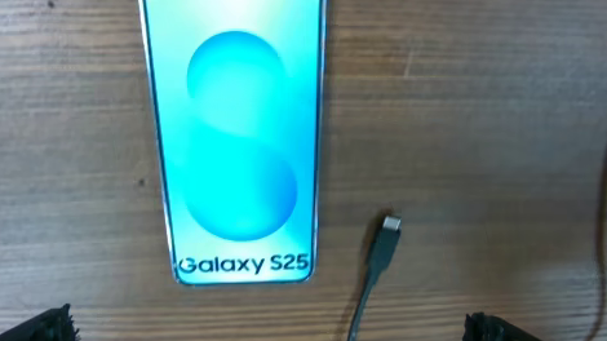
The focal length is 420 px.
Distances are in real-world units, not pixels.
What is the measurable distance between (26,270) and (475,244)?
0.232 m

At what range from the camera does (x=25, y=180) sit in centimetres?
18.1

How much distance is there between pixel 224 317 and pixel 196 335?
20 mm

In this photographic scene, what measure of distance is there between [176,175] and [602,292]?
0.255 m

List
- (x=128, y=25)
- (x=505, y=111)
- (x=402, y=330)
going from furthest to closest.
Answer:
1. (x=402, y=330)
2. (x=505, y=111)
3. (x=128, y=25)

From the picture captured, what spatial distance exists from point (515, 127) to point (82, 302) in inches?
9.22

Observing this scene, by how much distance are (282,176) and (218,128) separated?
0.035 meters

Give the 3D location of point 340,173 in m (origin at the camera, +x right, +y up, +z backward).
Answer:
(0.017, -0.002, -0.202)

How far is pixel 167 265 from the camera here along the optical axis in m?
0.207

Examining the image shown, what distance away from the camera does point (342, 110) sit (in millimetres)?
190

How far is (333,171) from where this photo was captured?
0.659 ft

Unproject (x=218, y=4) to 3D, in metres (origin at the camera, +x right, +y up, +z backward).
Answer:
(-0.032, 0.063, -0.160)

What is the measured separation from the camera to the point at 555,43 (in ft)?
0.634

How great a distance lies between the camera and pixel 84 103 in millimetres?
173

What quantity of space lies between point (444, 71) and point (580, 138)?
8.2 cm

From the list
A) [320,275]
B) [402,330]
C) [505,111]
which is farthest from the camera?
[402,330]

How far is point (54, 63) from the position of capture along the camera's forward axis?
6.53 inches

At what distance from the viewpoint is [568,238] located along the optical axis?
0.773ft

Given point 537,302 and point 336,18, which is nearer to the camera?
point 336,18

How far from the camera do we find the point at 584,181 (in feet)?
0.732

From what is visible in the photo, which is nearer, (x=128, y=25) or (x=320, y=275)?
(x=128, y=25)

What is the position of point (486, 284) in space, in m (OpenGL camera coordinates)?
(0.103, -0.065, -0.240)

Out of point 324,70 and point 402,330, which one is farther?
point 402,330
